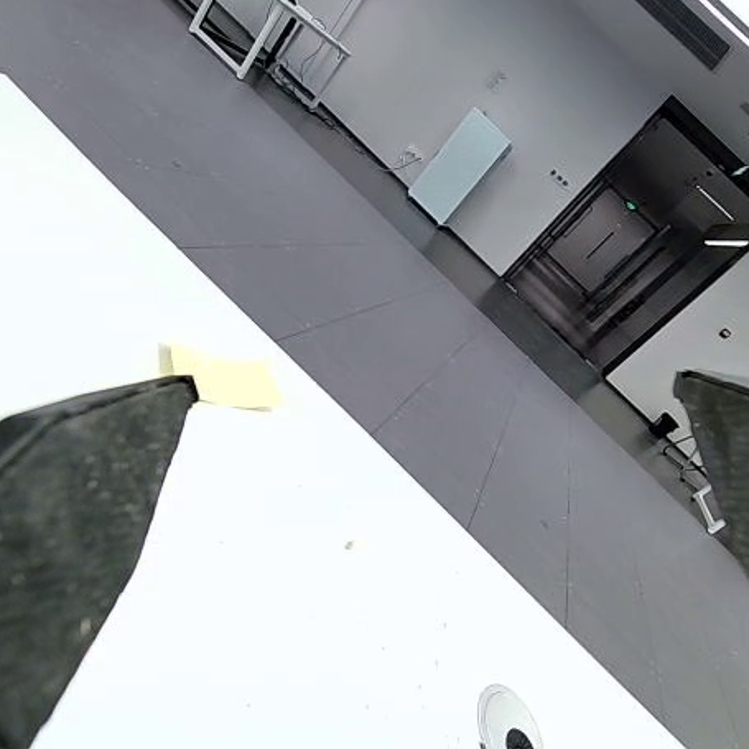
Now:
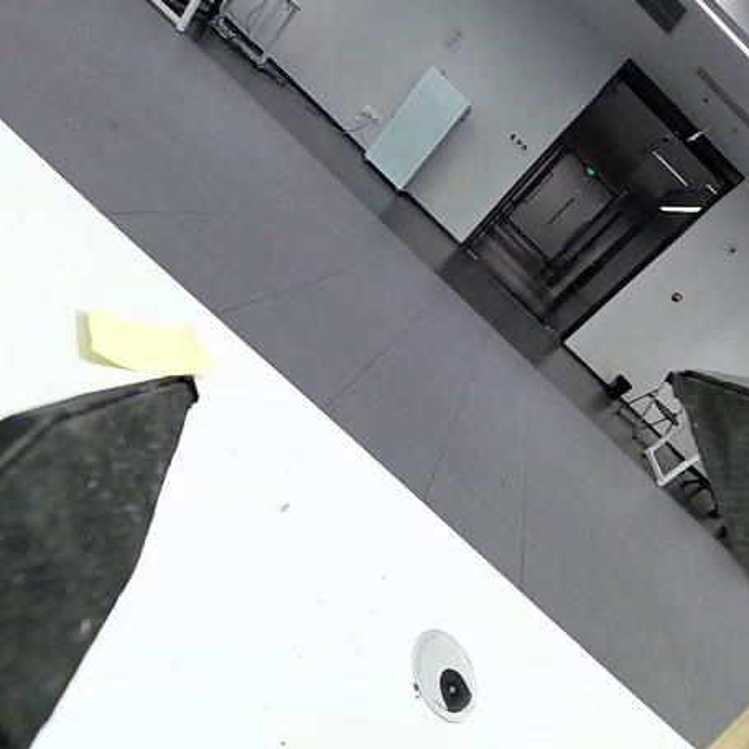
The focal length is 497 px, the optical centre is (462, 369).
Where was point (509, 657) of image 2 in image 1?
[575, 718]
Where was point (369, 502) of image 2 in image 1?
[429, 542]
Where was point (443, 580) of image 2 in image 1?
[504, 629]
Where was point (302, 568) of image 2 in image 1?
[366, 611]
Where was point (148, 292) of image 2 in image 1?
[223, 325]
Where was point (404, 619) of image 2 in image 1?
[467, 671]
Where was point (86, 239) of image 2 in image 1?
[167, 274]
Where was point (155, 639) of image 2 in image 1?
[228, 683]
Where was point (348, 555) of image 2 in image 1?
[410, 598]
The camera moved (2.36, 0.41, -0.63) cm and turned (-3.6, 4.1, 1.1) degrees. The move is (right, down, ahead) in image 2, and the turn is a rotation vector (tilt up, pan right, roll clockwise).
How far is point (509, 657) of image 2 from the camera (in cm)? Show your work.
Same point in image 1: (575, 718)
Lens distortion: small
Without the rotation = (575, 718) rotated by (3.6, -4.1, -1.1) degrees = (540, 667)
Parallax in x = 540 - 509 = 31 px
Pixels from centre = 540 - 462 = 78 px
Depth = (focal length * move right - pixels from centre * move ahead) / parallax = (497 * 2.36 - 78 * (-0.63)) / 31 = (1172.92 - (-49.14)) / 31 = 1222.06 / 31 = 39.4 cm
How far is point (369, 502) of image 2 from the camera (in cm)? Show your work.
Same point in image 1: (429, 542)
Lens distortion: small
Without the rotation = (429, 542) rotated by (3.6, -4.1, -1.1) degrees = (397, 510)
Parallax in x = 397 - 369 = 28 px
Pixels from centre = 397 - 462 = -65 px
Depth = (focal length * move right - pixels from centre * move ahead) / parallax = (497 * 2.36 - (-65) * (-0.63)) / 28 = (1172.92 - 40.95) / 28 = 1131.97 / 28 = 40.4 cm
